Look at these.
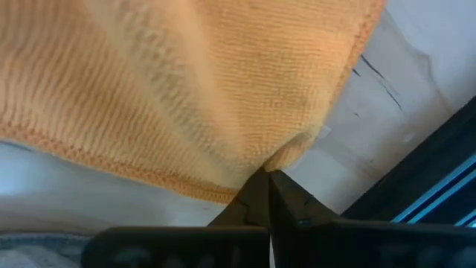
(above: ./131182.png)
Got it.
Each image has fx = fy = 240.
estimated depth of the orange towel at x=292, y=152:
10.3 centimetres
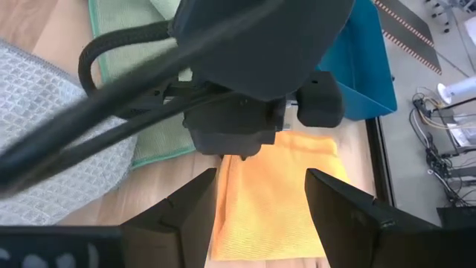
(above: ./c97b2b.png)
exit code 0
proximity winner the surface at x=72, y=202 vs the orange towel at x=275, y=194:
the surface at x=72, y=202
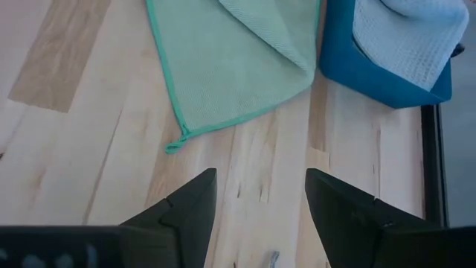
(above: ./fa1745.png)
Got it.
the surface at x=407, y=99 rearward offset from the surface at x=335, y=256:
26.5 centimetres
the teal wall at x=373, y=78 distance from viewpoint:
31.9 centimetres
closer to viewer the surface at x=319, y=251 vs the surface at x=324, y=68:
the surface at x=319, y=251
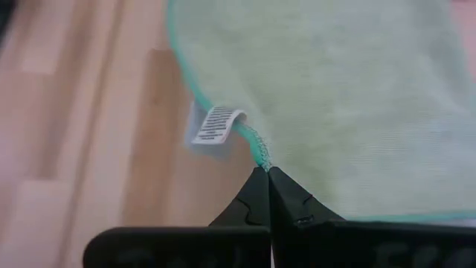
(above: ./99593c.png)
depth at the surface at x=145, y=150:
22.1 centimetres
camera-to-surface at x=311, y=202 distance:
7.2 centimetres
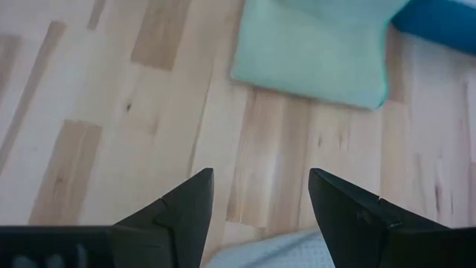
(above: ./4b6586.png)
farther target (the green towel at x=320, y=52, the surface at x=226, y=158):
the green towel at x=320, y=52
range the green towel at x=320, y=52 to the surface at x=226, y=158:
17.9 centimetres
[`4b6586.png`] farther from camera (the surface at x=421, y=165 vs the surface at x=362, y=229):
the surface at x=421, y=165
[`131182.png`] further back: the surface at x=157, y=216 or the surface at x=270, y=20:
the surface at x=157, y=216
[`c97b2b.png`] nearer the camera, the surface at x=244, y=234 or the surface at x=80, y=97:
the surface at x=80, y=97
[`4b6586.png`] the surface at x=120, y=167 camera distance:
23.8 centimetres
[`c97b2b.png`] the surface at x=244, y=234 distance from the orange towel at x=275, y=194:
6.0 centimetres
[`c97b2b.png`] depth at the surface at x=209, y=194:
8.8 centimetres
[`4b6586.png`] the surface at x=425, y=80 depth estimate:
32.4 centimetres
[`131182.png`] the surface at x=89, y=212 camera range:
9.3 centimetres
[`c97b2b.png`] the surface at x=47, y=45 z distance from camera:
22.1 centimetres
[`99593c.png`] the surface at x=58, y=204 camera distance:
20.3 centimetres
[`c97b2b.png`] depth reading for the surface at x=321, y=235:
9.1 centimetres
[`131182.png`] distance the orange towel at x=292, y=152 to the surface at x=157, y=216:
6.4 centimetres
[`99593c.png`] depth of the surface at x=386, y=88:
25.1 centimetres
